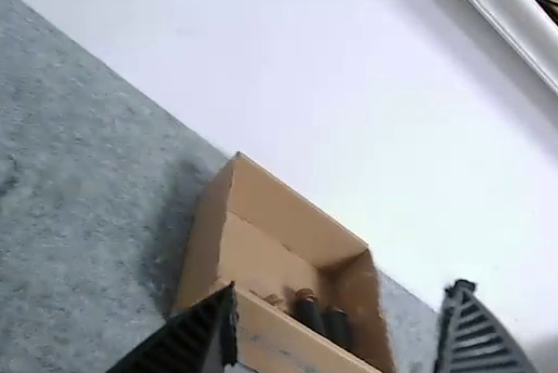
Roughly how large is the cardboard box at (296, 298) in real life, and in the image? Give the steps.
Physical size ≈ 17.4 cm
Endpoints: (194, 223), (395, 370)
Size in pixels = √((395 − 194)² + (370 − 223)²) = 249 px
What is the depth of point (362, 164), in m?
0.475
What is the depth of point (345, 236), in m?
0.427
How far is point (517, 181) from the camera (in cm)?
47.0
